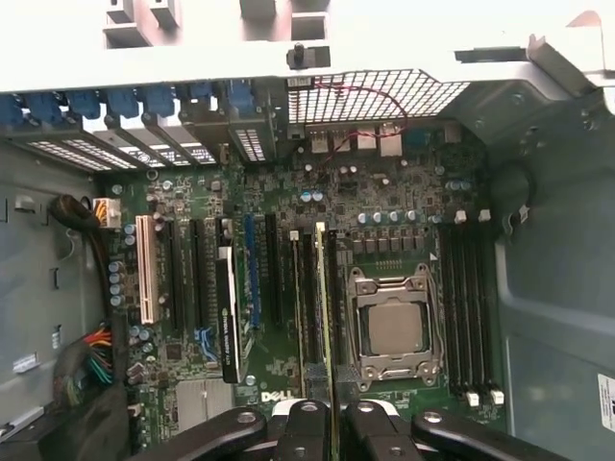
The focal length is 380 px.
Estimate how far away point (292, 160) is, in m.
0.318
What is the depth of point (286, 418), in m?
0.105
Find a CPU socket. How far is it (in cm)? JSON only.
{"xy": [396, 328], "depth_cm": 31.0}
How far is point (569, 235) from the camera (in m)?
0.240
